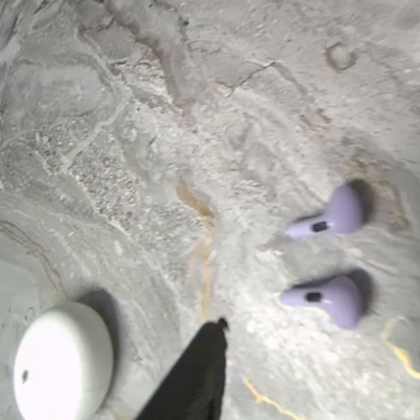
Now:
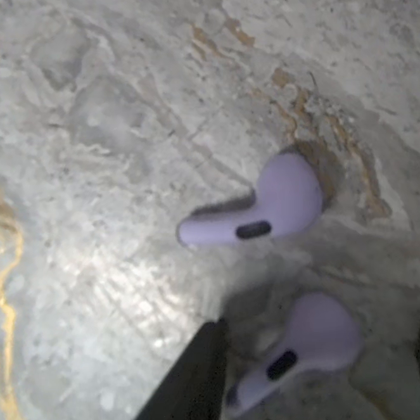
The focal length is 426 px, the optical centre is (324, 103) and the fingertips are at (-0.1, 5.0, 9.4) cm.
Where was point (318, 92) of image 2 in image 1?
[367, 150]
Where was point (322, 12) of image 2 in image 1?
[369, 101]
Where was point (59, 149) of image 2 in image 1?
[234, 182]
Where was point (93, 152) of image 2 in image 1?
[249, 184]
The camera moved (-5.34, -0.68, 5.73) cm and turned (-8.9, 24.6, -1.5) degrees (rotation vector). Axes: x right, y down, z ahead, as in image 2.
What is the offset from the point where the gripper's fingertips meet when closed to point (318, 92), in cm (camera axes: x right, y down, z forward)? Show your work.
In image 1: (367, 150)
Lens distortion: small
Corrected for the turn = (367, 150) rotated by (8.9, -24.6, 1.5) degrees = (178, 82)
Disparity in x = 178 − 318 = -140 px
Pixels from centre = 178 − 324 = -146 px
Depth = (focal length × move right − pixels from centre × move ahead) / disparity = (426 × (-5.34) − (-146) × 5.73) / (-140) = (-2274.84 − (-836.58)) / (-140) = -1438.26 / (-140) = 10.3 cm
Right of the camera = (x − centre x) × depth / focal length = (318 − 324) × 10.3 / 426 = -0.1 cm
Down from the camera = (y − centre y) × depth / focal length = (92 − 103) × 10.3 / 426 = -0.3 cm
Offset = (right, down, depth) − fingertips = (-0.1, -0.3, 10.3) − (-0.1, 5.0, 9.4) = (0.0, -5.3, 0.9) cm
Between the fingers? no
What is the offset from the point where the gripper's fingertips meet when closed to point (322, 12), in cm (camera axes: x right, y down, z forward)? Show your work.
In image 1: (369, 101)
Lens distortion: small
Corrected for the turn = (369, 101) rotated by (8.9, -24.6, 1.5) degrees = (181, 30)
Disparity in x = 181 − 322 = -141 px
Pixels from centre = 181 − 324 = -143 px
Depth = (focal length × move right − pixels from centre × move ahead) / disparity = (426 × (-5.34) − (-143) × 5.73) / (-141) = (-2274.84 − (-819.39)) / (-141) = -1455.45 / (-141) = 10.3 cm
Right of the camera ≈ 0.0 cm
Down from the camera ≈ -2.0 cm
Offset = (right, down, depth) − fingertips = (0.0, -2.0, 10.3) − (-0.1, 5.0, 9.4) = (0.1, -7.0, 0.9) cm
Between the fingers? no
